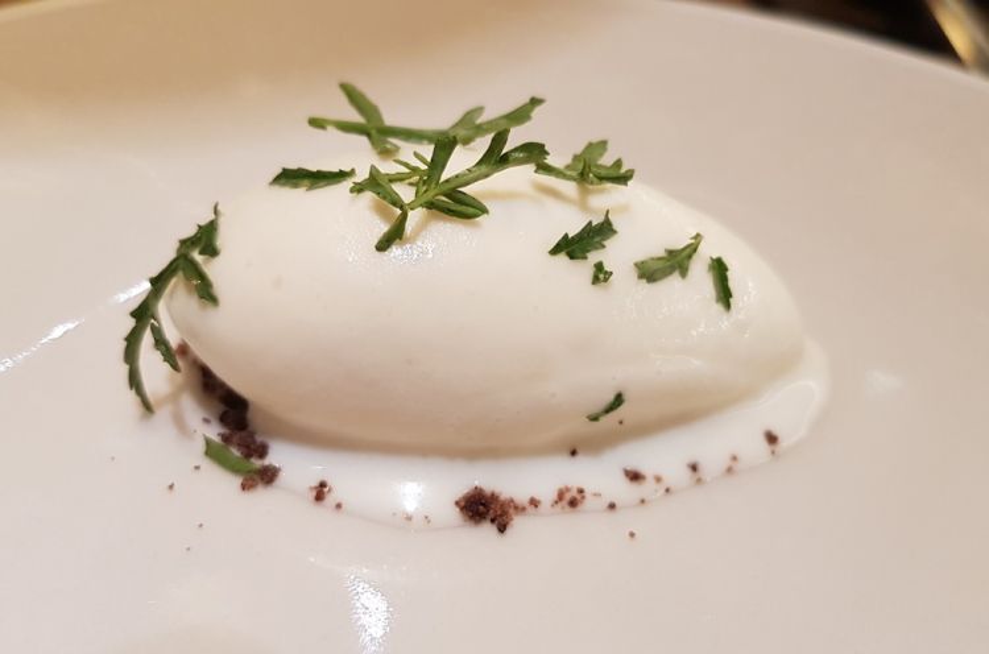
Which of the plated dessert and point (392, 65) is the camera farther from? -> Point (392, 65).
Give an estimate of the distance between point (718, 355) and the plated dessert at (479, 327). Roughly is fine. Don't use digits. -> One inch.
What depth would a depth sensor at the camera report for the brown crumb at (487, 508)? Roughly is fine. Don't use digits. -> Six inches.
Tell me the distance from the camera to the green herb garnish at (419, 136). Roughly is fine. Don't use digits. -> Six inches.
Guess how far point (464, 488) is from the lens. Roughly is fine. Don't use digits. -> Six inches.
